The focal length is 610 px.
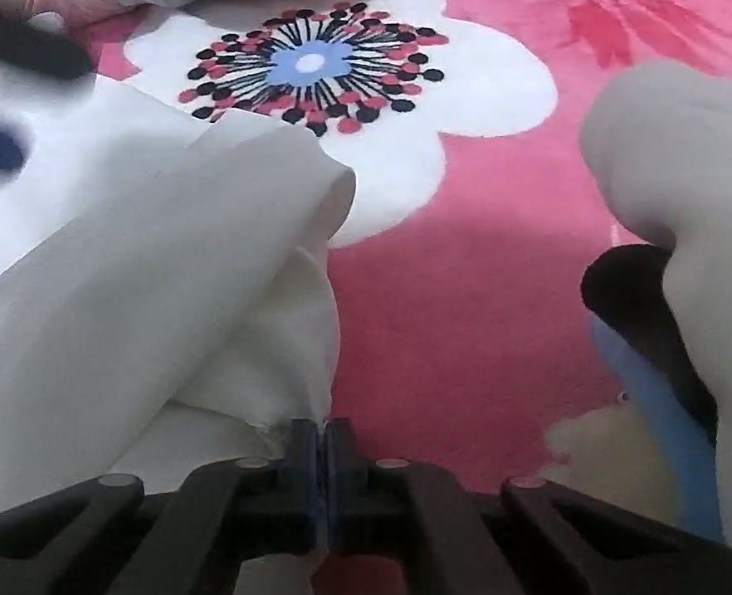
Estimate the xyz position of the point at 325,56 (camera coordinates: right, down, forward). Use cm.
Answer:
(-1.8, -12.1, 29.7)

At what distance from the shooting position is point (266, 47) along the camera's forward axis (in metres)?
0.31

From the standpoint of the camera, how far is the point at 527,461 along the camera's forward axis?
0.15m

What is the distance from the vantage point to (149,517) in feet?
0.27

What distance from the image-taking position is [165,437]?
0.481ft

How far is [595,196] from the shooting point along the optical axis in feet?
0.70

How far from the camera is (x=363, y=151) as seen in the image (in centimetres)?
24.0

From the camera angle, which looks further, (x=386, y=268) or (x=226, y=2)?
(x=226, y=2)

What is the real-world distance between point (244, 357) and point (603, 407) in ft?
0.31

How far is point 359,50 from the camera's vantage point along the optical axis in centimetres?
29.8

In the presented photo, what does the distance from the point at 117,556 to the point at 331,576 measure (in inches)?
2.71

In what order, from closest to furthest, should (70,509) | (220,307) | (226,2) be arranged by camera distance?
(70,509) < (220,307) < (226,2)

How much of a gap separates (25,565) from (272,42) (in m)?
0.30

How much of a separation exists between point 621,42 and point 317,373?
256 mm

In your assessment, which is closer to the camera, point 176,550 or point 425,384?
point 176,550

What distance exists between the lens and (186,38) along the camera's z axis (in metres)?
0.33

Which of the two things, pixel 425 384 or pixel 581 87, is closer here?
pixel 425 384

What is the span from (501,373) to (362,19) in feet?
0.78

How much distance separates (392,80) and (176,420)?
193 mm

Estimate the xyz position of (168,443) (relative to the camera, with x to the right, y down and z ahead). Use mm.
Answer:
(-49, 36, 146)

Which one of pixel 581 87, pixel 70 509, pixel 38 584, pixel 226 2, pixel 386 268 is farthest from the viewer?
pixel 226 2

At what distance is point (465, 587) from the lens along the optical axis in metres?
0.06

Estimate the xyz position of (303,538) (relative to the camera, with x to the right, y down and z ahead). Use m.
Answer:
(-0.009, 0.038, 0.092)
